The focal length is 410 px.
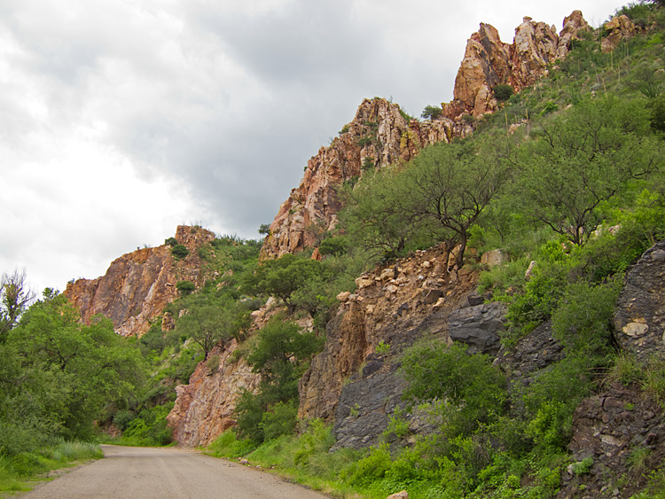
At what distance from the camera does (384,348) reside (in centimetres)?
1720

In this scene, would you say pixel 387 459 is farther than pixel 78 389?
No

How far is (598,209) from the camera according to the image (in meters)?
14.0

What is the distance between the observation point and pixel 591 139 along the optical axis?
20.4 m

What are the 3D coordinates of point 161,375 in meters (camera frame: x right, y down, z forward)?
(-21.90, 16.16, 53.12)

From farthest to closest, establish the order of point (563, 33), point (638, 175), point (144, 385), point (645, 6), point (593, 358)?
point (563, 33) > point (645, 6) > point (144, 385) > point (638, 175) > point (593, 358)

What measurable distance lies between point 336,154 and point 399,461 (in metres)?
67.4

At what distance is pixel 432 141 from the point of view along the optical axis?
2547 inches

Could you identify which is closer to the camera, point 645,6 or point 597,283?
point 597,283

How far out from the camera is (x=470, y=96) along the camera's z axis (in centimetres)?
7456

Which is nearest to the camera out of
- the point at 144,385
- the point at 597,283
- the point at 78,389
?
the point at 597,283

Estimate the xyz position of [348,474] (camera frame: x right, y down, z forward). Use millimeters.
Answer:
(442, 6410, 11781)

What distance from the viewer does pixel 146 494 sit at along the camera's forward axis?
33.8 ft

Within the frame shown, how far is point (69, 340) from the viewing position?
23.6 metres

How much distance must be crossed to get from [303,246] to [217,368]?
30274mm

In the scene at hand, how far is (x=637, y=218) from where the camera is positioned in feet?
29.9

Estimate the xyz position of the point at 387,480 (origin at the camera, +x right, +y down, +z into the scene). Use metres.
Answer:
(1.36, 5.70, 10.20)

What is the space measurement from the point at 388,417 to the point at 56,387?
16.1 m

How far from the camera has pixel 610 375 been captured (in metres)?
7.27

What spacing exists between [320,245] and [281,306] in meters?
17.1

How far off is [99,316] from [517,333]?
30.6m

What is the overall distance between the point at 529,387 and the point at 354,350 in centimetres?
1160
